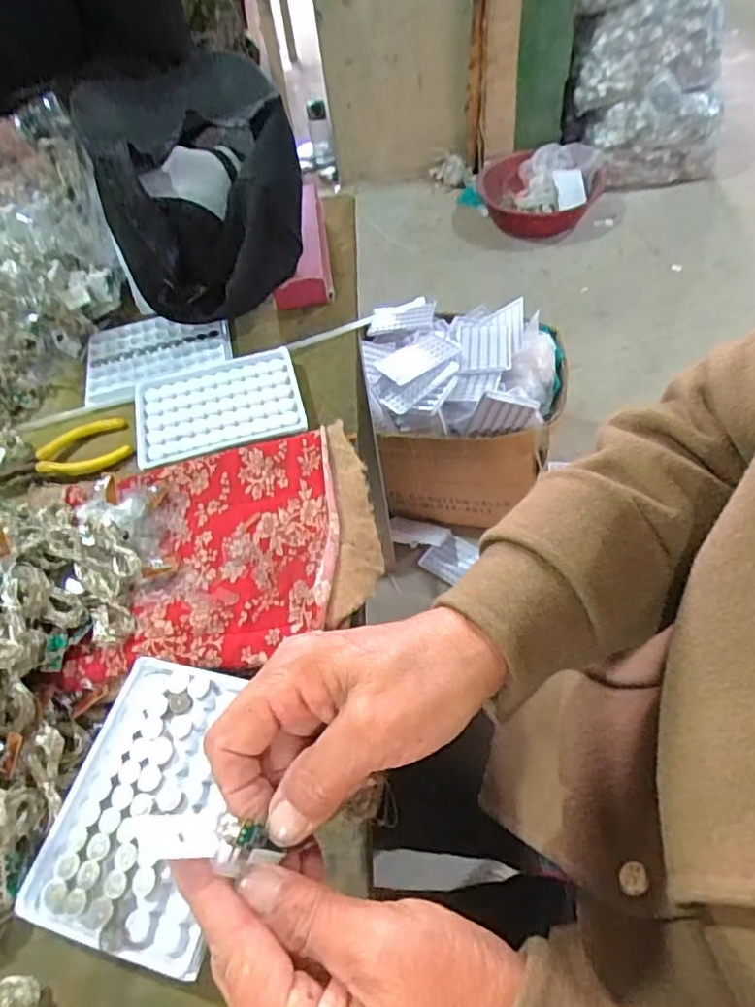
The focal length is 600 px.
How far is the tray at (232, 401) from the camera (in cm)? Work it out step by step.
Edge pixels: (135, 428), (299, 388)
Physical size ≈ 13.5 cm
Apparent size = √((299 − 135)² + (428 − 388)²) = 169 px
Distance = focal length × physical size / apparent size = 600 × 13.5 / 169 = 47.9 cm
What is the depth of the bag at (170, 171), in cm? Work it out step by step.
Edge pixels: (156, 71), (239, 318)
Physical size ≈ 24.1 cm
Apparent size = √((239 − 156)² + (318 − 71)²) = 261 px
Distance = focal length × physical size / apparent size = 600 × 24.1 / 261 = 55.4 cm
